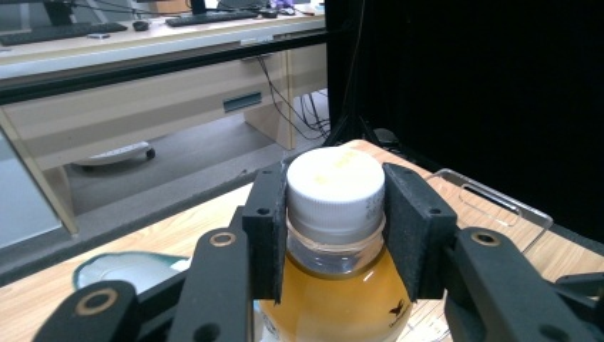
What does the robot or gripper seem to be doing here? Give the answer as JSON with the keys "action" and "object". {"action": "gripping or about to grip", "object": "a capped bottle"}
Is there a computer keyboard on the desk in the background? Yes, there is.
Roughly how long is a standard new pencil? About 19 cm (7.5 inches).
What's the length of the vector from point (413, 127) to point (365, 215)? 164.3cm
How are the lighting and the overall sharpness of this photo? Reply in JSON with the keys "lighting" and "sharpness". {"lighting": "bright indoor light, with a very dark area at the upper right", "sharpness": "mostly clear"}
